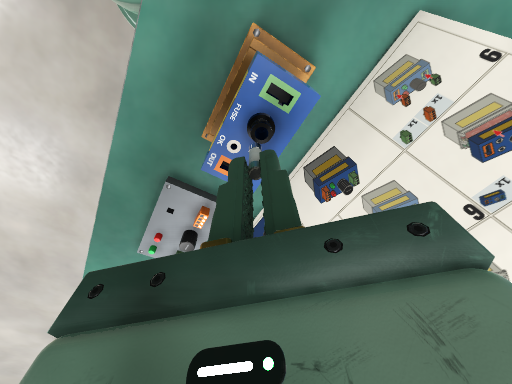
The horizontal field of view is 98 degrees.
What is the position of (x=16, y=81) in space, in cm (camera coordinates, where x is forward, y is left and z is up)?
(102.8, 109.7, 50.6)

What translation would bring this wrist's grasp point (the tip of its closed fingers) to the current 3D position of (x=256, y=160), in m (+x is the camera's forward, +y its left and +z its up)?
(-0.003, -0.001, 0.004)

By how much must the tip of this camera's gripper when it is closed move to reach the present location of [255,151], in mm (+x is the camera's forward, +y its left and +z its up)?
(7, 0, 11)

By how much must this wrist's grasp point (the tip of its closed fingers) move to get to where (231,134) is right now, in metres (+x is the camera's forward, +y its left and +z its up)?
(0.046, 0.021, 0.033)

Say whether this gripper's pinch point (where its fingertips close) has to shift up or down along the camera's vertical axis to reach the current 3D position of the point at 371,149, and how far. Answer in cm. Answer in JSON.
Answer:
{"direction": "up", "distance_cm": 3.1}

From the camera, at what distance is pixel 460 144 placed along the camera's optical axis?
0.201 metres

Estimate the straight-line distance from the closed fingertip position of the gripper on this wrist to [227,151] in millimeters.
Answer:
64

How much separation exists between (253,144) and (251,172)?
1.35 inches

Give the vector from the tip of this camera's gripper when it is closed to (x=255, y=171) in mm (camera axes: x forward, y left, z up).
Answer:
(-9, 0, -4)

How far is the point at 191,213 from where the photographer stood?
0.371m

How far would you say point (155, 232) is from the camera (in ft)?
1.298

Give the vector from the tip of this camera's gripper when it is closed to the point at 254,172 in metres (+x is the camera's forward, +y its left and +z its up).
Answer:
(-0.009, 0.001, -0.005)

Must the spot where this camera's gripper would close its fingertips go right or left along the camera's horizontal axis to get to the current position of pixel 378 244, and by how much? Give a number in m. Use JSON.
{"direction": "right", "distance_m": 0.030}

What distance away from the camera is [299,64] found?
10.10 inches

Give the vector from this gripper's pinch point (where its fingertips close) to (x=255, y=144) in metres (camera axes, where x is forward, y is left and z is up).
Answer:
(0.016, 0.000, 0.018)

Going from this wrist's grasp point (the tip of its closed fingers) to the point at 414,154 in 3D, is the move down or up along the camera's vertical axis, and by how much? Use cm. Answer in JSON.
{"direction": "up", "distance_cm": 2.1}

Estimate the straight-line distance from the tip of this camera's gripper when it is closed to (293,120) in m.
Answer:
0.067

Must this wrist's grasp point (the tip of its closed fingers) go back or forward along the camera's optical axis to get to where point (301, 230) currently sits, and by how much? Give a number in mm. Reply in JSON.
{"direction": "back", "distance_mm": 86}
